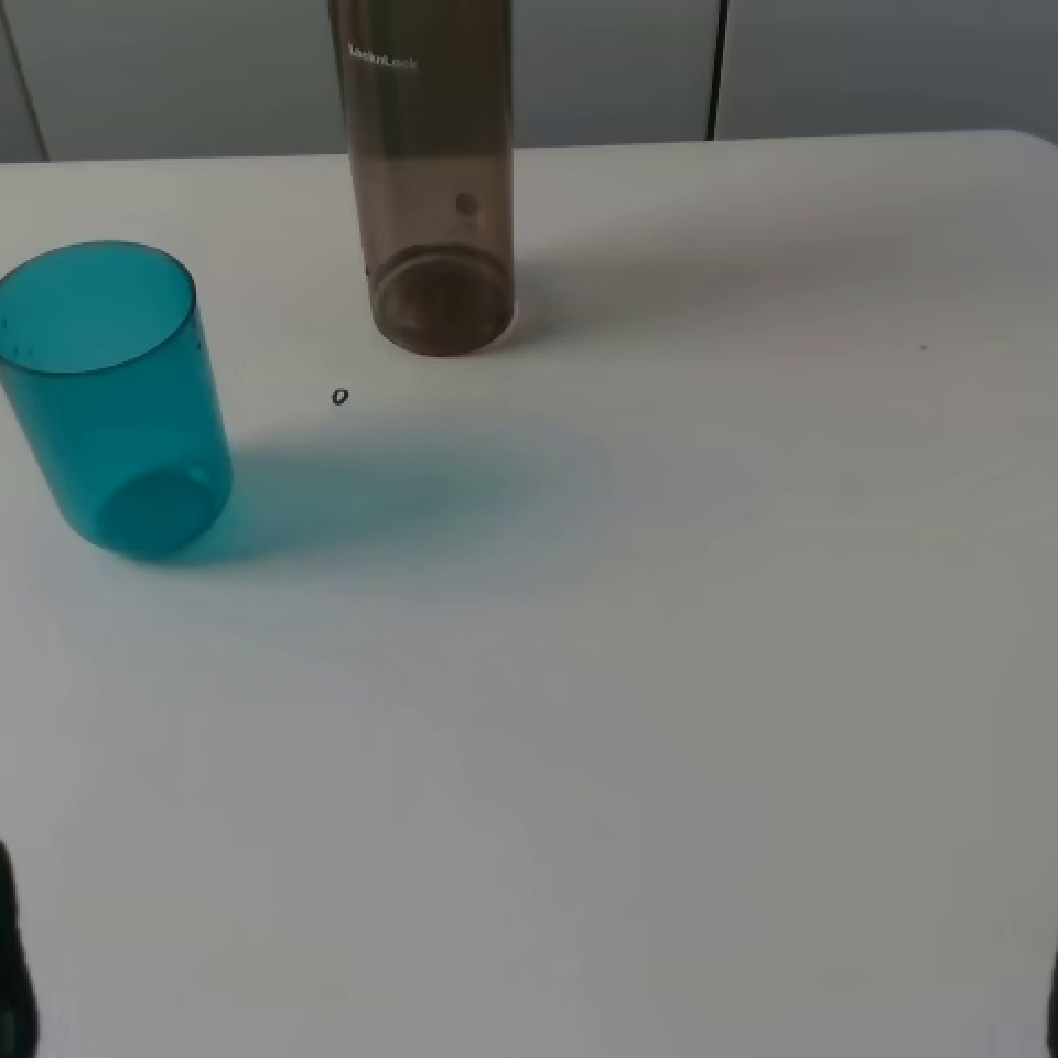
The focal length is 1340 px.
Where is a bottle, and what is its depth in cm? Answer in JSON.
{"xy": [426, 65], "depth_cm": 47.0}
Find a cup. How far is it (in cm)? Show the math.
Location: (91, 331)
Opposite edges: (59, 249), (192, 539)
Span in the image = √((192 − 59)² + (539 − 249)²) = 319 px
Real span ≈ 11.2 cm
Depth = focal length × real span ÷ span in the image = 1340 × 11.2 ÷ 319 = 47.0 cm
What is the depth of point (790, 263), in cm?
61.3
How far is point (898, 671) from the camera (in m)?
0.462
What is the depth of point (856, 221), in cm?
63.4
